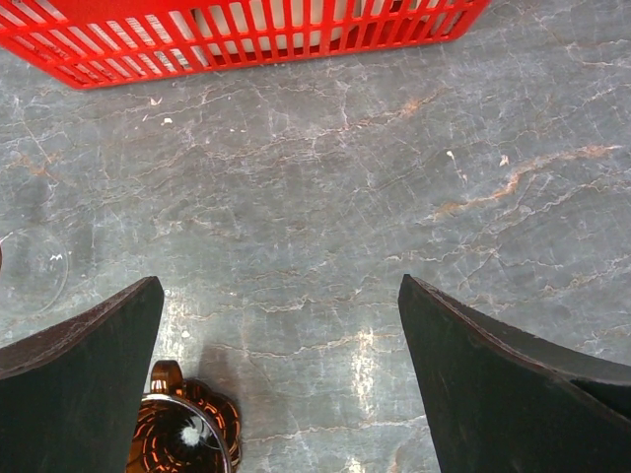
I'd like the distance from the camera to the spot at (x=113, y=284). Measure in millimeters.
378 millimeters
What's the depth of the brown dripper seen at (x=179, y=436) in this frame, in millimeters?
357 millimeters
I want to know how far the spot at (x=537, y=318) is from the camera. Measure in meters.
0.372 meters
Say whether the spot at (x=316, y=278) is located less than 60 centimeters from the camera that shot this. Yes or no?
yes
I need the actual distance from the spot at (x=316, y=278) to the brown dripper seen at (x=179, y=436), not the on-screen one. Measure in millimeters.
181 millimeters
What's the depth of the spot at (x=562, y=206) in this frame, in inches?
15.2 inches
